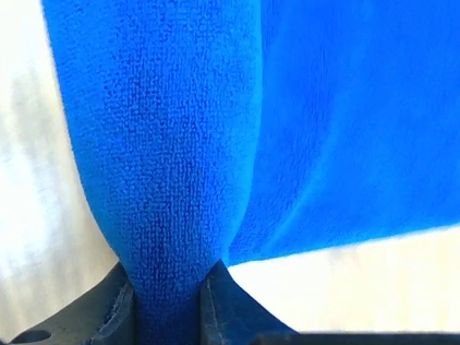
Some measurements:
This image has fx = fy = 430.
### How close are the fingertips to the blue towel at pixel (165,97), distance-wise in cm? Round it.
6 cm

